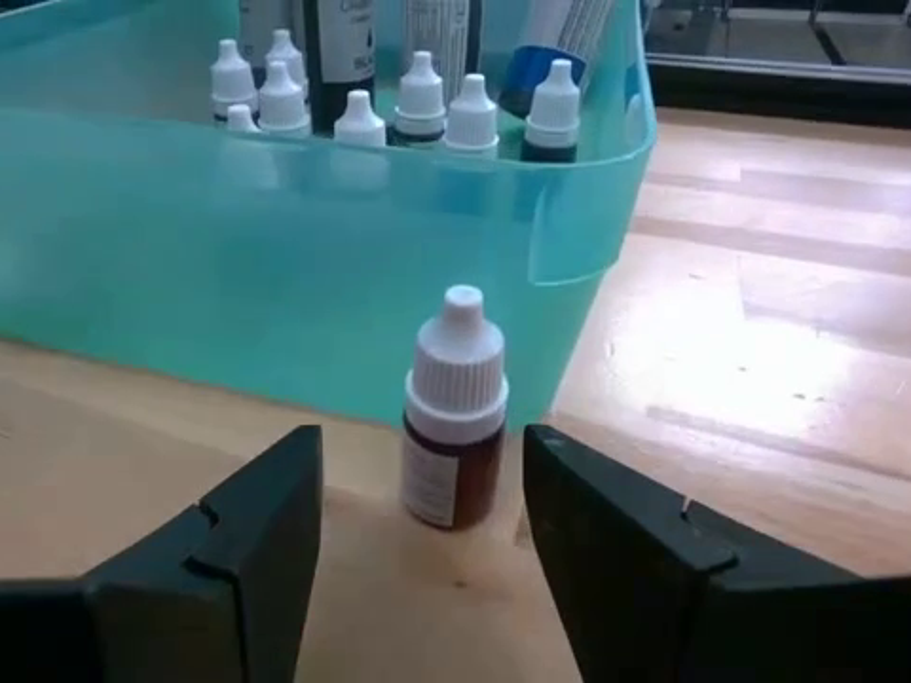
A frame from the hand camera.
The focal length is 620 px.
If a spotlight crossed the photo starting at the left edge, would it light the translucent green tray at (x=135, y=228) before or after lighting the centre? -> Before
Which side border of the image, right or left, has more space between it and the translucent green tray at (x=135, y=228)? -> Right
